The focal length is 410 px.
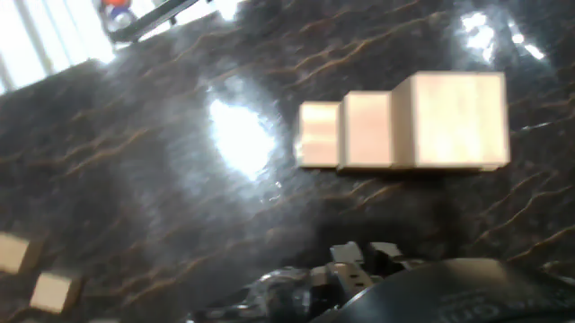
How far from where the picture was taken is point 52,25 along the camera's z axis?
35.0 cm

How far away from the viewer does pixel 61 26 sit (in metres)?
0.350

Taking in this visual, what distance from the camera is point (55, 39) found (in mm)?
348
